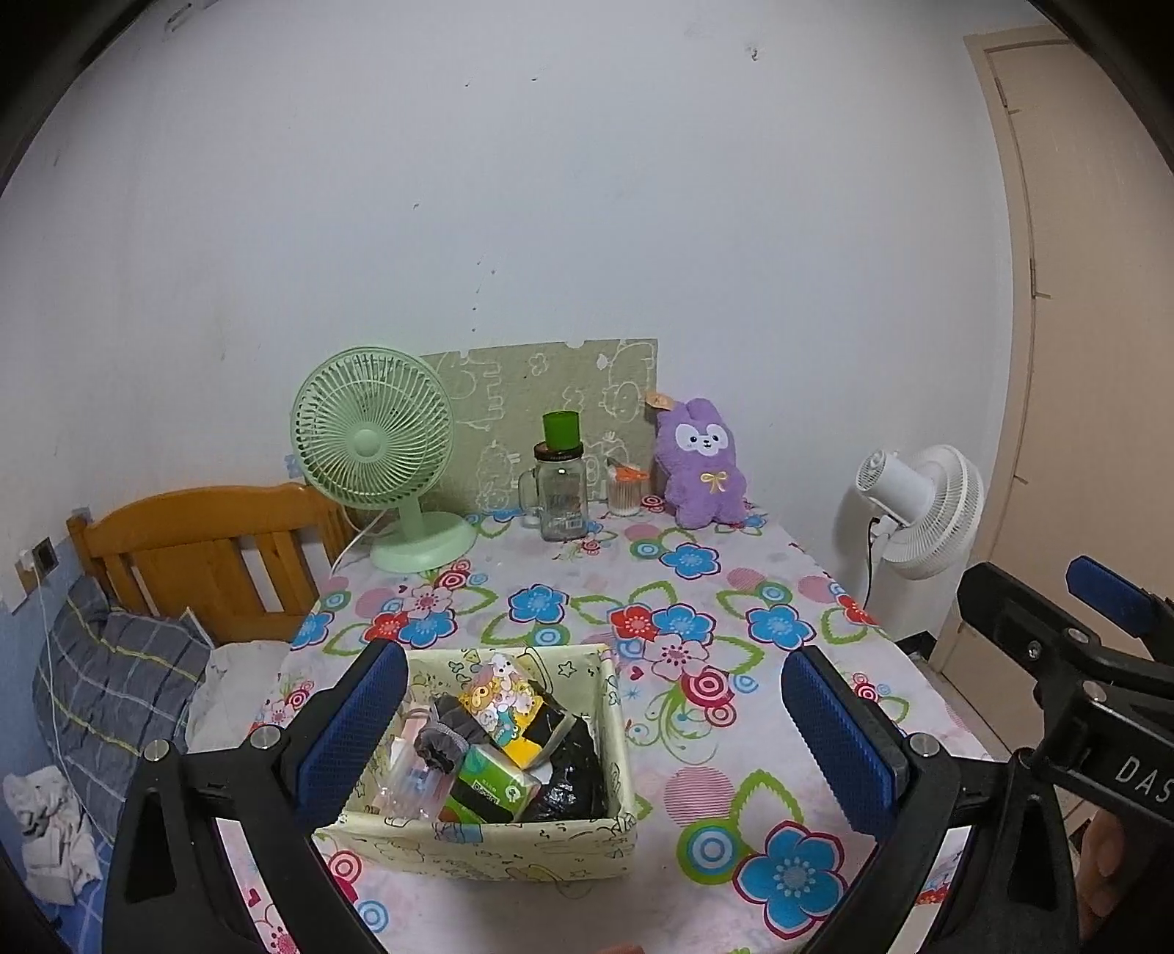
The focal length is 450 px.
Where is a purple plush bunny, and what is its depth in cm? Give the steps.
Pixel: (701, 462)
Endpoints: (654, 465), (737, 462)
Span in pixels = √((737 − 654)² + (465 − 462)²) = 83 px
Physical span ≈ 13.6 cm
Distance from the camera = focal length × physical span ÷ span in pixels = 450 × 13.6 ÷ 83 = 73.7 cm
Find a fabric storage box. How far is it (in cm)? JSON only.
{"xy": [478, 837], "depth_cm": 19.1}
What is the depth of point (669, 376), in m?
0.744
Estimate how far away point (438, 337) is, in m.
0.659
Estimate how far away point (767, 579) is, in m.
0.558
